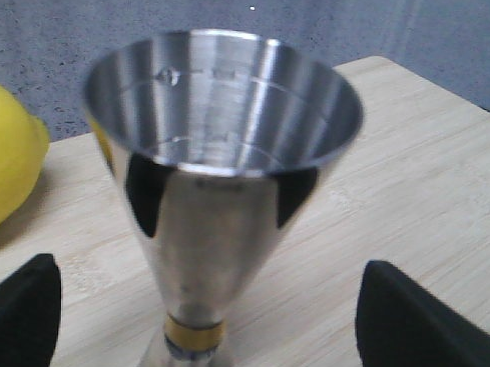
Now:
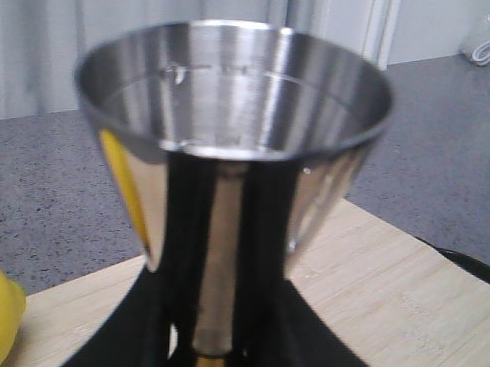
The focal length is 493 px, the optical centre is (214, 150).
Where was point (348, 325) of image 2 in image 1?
[403, 189]
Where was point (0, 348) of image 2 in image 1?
[22, 182]
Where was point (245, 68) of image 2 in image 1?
moved
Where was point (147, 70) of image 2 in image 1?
moved
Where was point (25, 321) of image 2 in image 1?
[49, 165]
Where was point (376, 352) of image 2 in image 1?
[434, 216]
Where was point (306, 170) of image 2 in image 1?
moved
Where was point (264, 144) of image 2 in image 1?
moved
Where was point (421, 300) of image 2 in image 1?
[486, 168]
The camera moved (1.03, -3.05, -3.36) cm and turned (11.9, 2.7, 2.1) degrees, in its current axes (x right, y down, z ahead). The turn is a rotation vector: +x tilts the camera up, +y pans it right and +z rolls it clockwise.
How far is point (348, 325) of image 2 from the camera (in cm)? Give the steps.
Same point in image 1: (403, 189)
Lens distortion: small
With the camera's turn undone = (403, 189) rotated by (-11.9, -2.7, -2.1) degrees = (386, 287)
Shift in x = 386 − 348 = 38 px
Pixels from centre = 386 − 214 = 172 px
Depth = (focal length × move right − pixels from centre × move ahead) / shift = (493 × 1.03 − 172 × (-3.36)) / 38 = (507.79 − (-577.92)) / 38 = 1085.71 / 38 = 28.6 cm
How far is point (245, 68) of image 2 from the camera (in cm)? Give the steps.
Same point in image 1: it moved, so can't triangulate
Depth by eye ≈ 10.2 cm
